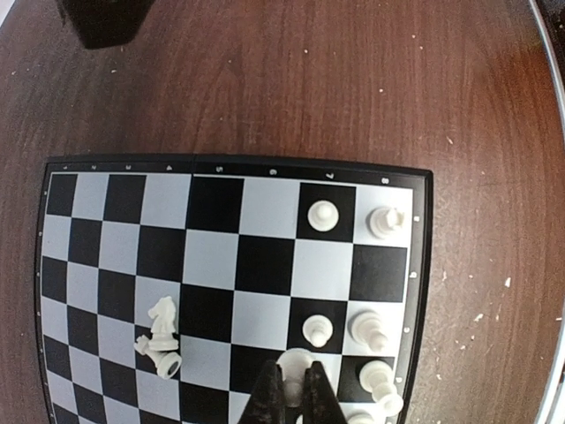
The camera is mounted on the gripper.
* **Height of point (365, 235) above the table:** 1.6cm
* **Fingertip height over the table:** 8.1cm
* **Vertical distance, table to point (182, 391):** 1.7cm
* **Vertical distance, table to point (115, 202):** 1.6cm
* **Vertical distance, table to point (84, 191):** 1.6cm
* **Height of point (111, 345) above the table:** 1.7cm
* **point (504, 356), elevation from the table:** 0.0cm
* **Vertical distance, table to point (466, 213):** 0.0cm
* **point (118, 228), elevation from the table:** 1.7cm
